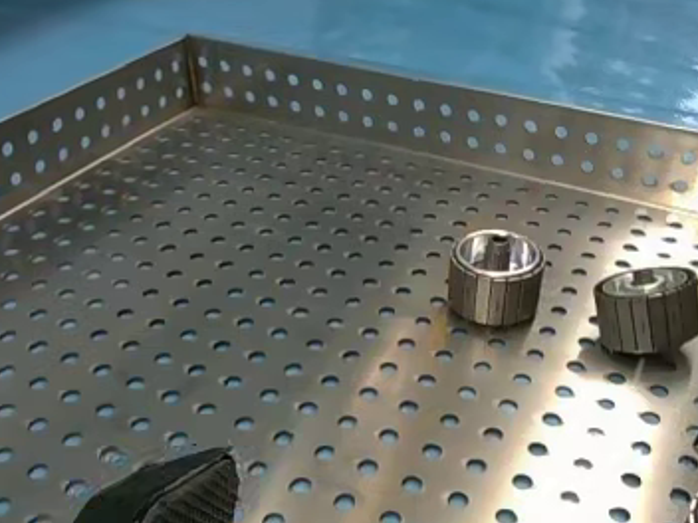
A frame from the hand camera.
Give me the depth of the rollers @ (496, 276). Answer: 27.4 cm.
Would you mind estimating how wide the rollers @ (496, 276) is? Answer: 3.3 cm.
